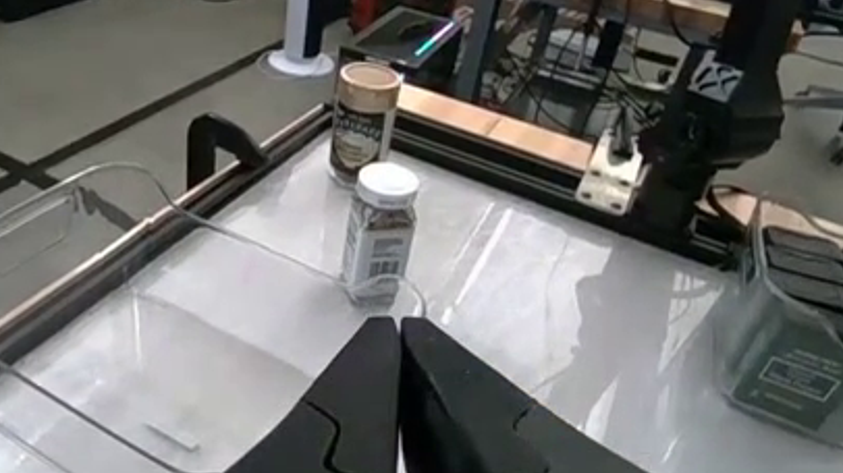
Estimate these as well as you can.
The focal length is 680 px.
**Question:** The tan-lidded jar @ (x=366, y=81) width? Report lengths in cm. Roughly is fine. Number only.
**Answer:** 6

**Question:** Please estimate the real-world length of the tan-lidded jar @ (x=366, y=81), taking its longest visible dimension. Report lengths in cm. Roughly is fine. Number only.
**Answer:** 12

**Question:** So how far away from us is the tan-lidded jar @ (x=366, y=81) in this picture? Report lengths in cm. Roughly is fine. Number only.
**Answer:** 64

